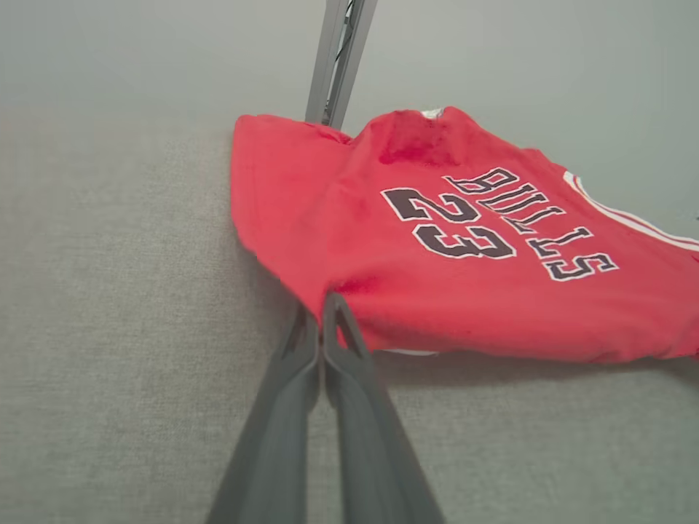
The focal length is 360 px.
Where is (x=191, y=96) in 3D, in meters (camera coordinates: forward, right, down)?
(0.577, -0.259, -0.273)

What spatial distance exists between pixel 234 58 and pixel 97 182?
16.36 inches

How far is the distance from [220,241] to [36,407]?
12.1 centimetres

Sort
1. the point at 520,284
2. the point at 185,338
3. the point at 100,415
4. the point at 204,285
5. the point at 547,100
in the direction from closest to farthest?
the point at 100,415, the point at 185,338, the point at 204,285, the point at 520,284, the point at 547,100

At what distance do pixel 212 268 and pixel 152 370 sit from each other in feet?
0.220

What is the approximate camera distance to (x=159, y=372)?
151 millimetres

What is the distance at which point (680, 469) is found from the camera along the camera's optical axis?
19.4cm

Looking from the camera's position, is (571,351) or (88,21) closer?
(571,351)

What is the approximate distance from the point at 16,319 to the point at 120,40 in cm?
53.5

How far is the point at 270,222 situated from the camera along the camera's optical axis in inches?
8.79

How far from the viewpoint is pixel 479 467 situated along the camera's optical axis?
0.164m

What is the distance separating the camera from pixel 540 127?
715 mm

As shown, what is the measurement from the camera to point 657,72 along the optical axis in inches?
25.89

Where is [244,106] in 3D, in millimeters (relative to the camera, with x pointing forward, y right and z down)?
(604, -179, -265)

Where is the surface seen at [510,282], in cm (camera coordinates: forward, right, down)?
(23.3, 10.3, 1.4)

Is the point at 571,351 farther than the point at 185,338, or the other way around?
the point at 571,351

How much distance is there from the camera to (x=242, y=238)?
0.203 metres

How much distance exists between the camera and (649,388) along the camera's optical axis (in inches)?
8.95

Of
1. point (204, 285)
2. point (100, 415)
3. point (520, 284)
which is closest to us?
point (100, 415)

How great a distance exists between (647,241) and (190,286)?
0.381 metres

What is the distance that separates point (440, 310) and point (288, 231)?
0.319 feet

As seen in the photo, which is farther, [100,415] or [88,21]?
[88,21]

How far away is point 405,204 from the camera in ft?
0.956
